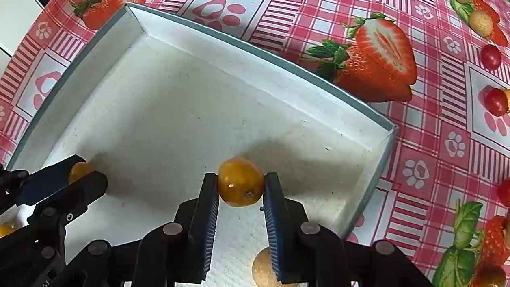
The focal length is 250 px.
Depth of the orange-yellow tomato at (240, 175) from the viewer?
107 millimetres
How wide must the gripper open to fit around the orange-yellow tomato at (240, 175)?
21 millimetres
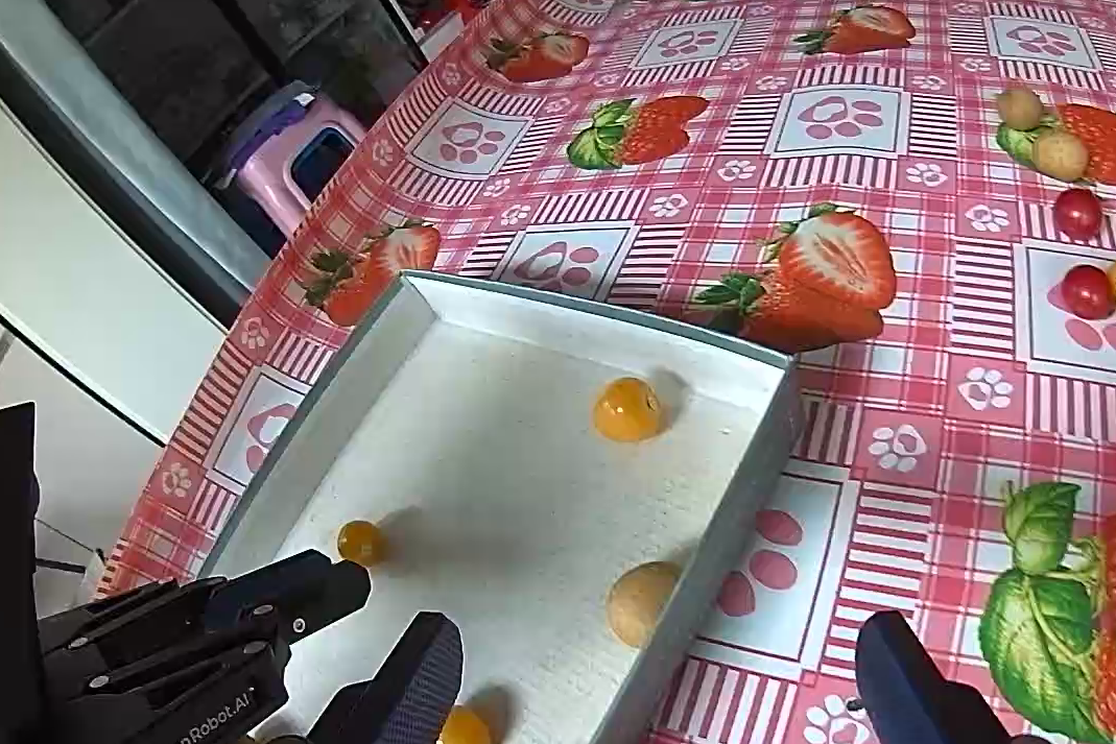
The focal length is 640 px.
Depth of the orange-yellow tomato at (628, 409) from the viewer?
230 millimetres
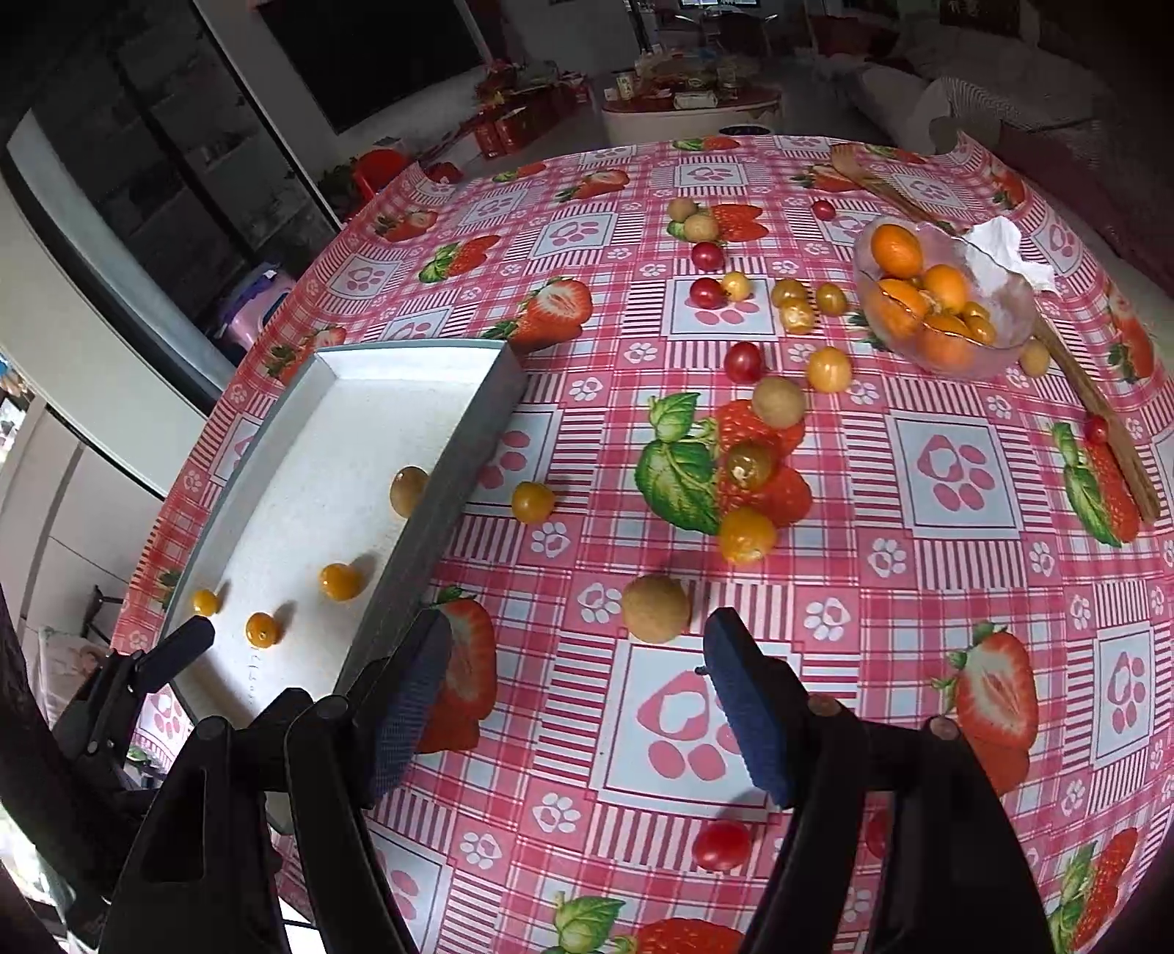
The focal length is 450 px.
Depth of the round brown fruit at (654, 604) from the viewer?
164 millimetres
